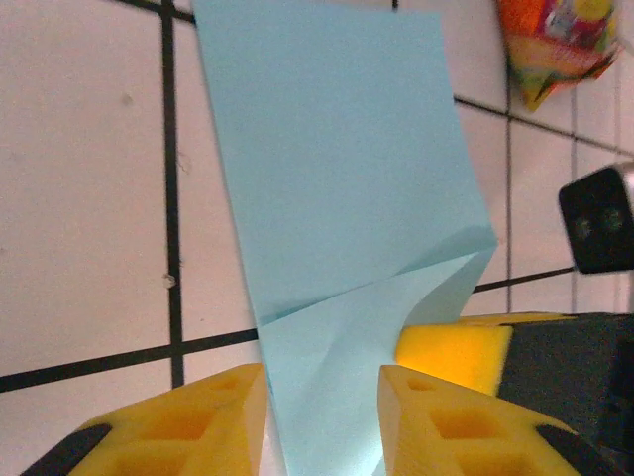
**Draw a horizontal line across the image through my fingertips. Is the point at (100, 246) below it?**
no

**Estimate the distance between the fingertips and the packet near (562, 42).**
24.0 cm

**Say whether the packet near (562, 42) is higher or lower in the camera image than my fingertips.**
higher

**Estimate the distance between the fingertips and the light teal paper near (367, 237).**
8.1 cm

